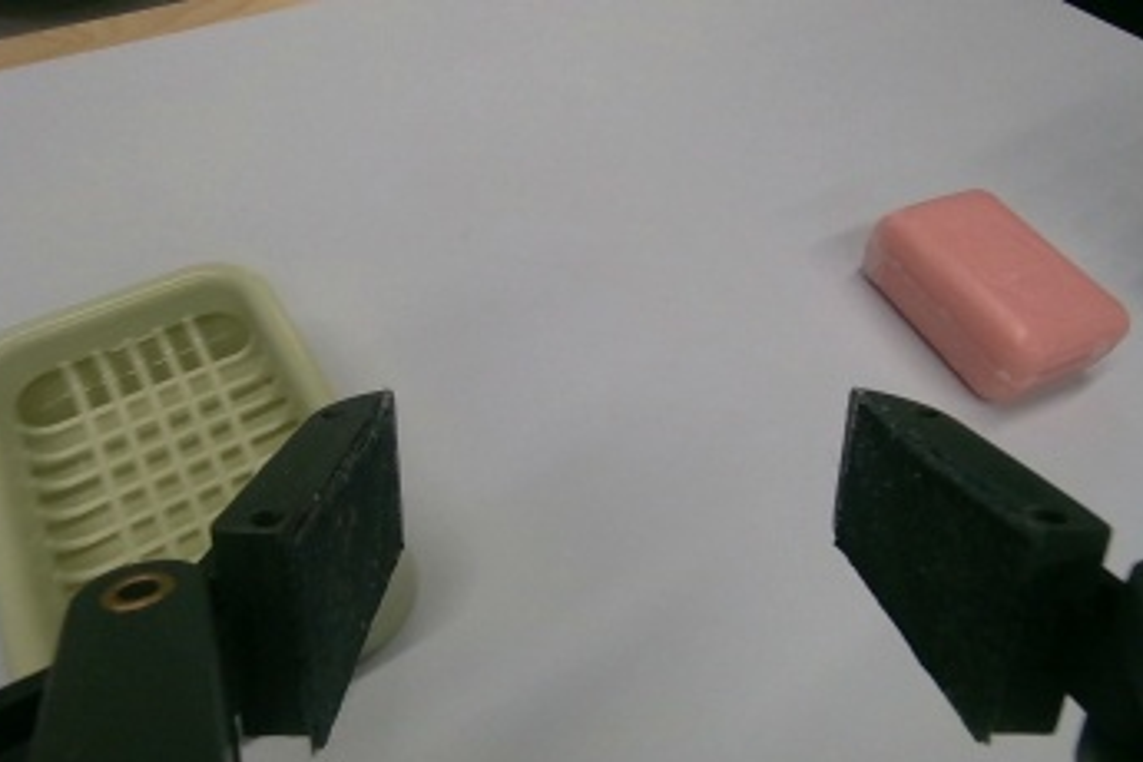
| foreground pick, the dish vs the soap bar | dish |
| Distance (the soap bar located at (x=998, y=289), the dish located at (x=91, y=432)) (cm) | 28.2 |
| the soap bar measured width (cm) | 7.8 |
